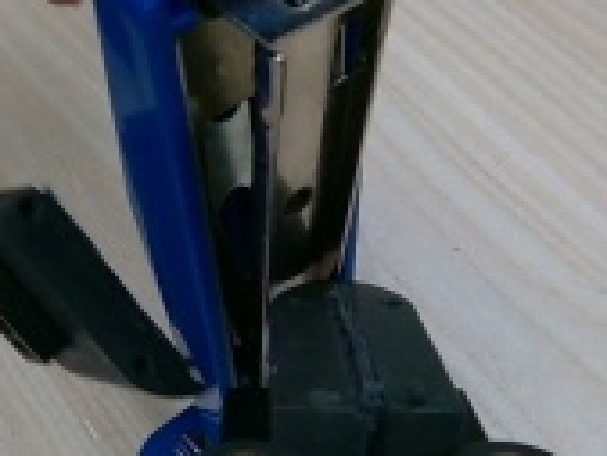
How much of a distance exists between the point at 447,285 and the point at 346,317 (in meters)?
0.110

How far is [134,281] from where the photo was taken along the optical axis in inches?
7.79

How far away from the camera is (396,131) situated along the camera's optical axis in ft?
0.741

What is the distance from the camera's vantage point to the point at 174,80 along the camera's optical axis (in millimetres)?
100

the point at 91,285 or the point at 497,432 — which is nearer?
the point at 91,285

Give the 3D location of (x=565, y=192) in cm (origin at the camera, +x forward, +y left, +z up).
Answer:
(21.8, -7.1, 0.9)

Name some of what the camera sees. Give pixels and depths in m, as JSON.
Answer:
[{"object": "shiny metal staple channel", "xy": [314, 134], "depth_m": 0.105}]

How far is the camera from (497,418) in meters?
0.183

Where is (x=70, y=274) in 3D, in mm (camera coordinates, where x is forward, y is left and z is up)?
(104, 32, -6)

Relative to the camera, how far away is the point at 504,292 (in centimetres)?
20.0

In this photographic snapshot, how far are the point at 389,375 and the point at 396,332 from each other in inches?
0.42

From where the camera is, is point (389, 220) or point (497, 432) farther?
point (389, 220)

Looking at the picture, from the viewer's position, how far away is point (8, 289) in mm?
105

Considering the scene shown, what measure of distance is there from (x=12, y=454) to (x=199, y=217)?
94 millimetres

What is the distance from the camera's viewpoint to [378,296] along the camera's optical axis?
0.106m

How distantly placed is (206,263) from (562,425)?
0.355 feet

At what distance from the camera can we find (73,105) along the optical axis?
0.226 m

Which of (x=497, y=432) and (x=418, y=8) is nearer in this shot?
(x=497, y=432)
